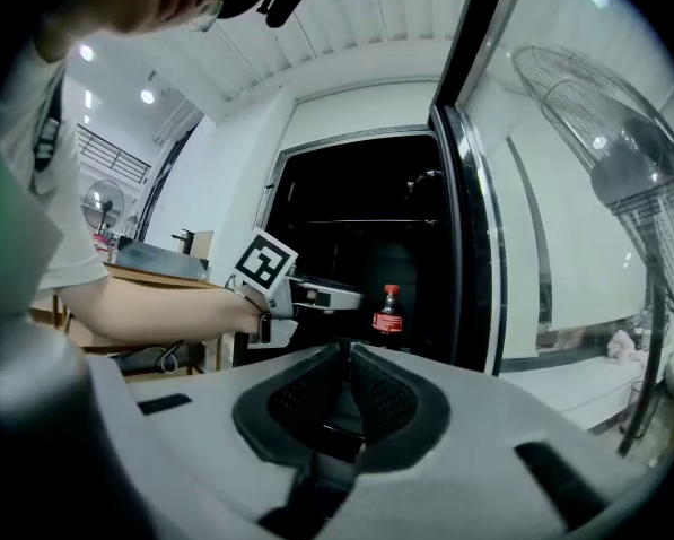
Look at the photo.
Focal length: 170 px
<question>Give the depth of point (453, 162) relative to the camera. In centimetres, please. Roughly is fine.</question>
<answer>About 17 centimetres</answer>
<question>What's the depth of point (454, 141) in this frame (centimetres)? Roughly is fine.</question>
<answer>About 17 centimetres</answer>
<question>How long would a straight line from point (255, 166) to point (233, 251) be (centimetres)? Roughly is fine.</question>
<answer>About 69 centimetres</answer>
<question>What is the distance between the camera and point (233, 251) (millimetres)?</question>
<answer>About 1075 millimetres</answer>
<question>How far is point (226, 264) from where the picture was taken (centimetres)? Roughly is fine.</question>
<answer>About 103 centimetres</answer>
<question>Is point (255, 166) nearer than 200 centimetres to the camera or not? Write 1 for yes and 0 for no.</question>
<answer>1</answer>
